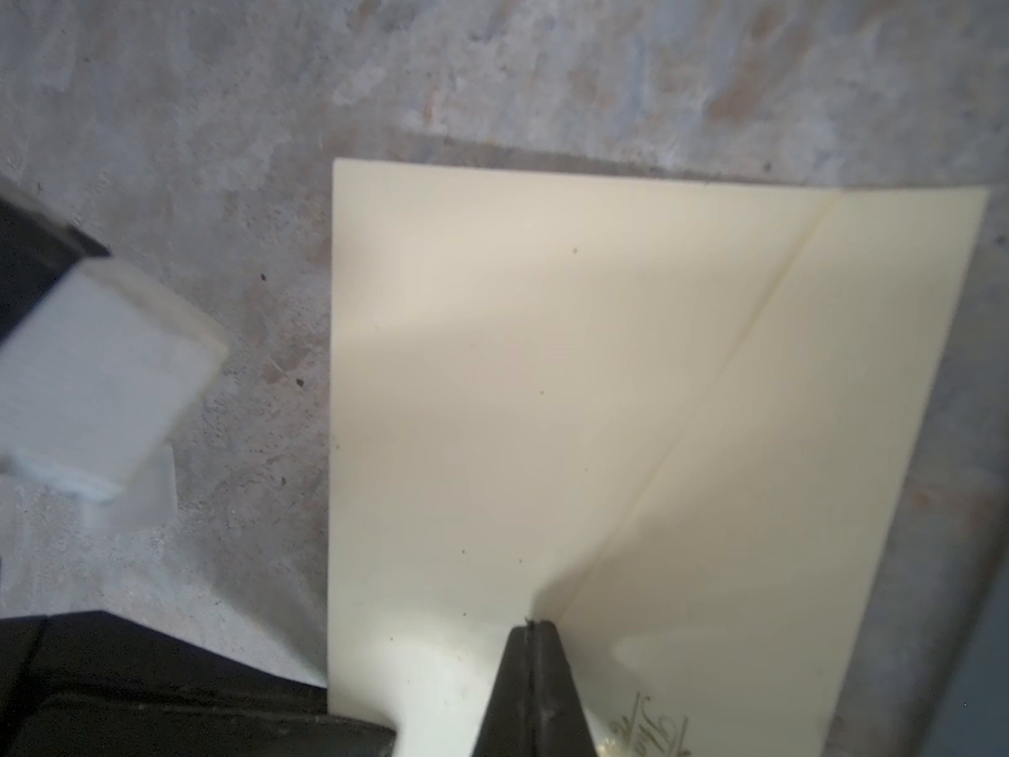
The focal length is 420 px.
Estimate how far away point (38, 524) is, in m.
0.220
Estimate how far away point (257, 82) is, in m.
0.119
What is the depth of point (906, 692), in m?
0.069
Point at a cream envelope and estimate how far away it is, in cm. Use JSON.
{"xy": [635, 366], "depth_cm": 8.1}
